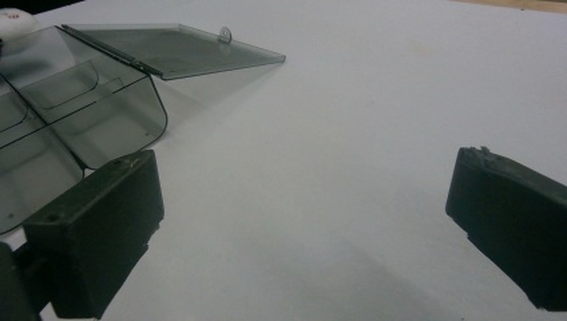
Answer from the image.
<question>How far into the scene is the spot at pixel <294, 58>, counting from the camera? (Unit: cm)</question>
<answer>27.3 cm</answer>
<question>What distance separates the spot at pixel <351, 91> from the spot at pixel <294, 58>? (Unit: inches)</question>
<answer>3.1 in</answer>
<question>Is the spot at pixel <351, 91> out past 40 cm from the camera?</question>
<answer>Nope</answer>
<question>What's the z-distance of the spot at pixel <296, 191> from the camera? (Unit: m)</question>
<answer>0.158 m</answer>
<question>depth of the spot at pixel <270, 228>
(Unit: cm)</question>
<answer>14.3 cm</answer>
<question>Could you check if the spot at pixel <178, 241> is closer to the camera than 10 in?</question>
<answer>Yep</answer>
